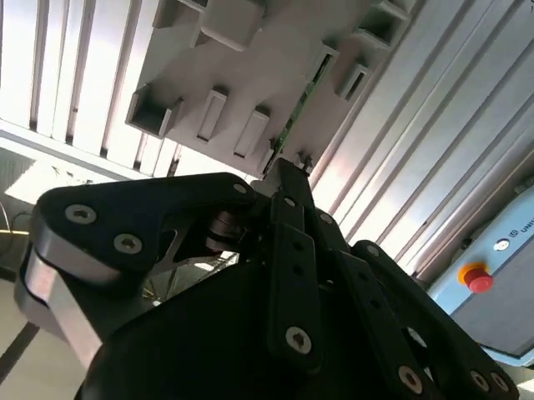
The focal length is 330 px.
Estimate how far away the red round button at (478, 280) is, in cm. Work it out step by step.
Physical size ≈ 3.1 cm
Opposite edges: (469, 271), (488, 290)
Apparent size = √((488 - 469)² + (290 - 271)²) = 27 px
Distance = focal length · physical size / apparent size = 330 · 3.1 / 27 = 37.9 cm
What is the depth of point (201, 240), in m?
0.112
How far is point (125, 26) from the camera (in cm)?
31.3
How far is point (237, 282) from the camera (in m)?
0.083
